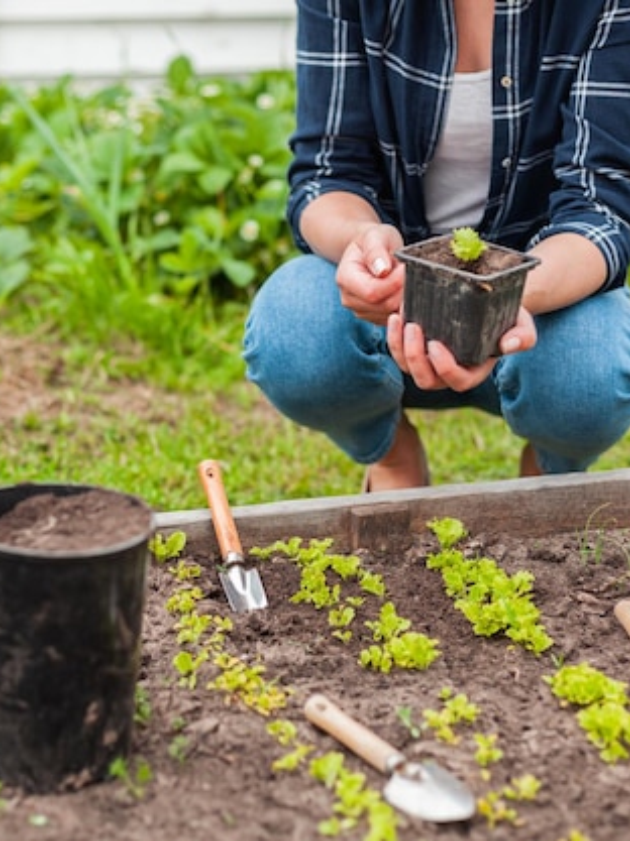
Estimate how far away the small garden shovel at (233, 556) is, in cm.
196.1
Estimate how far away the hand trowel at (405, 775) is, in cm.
148.1
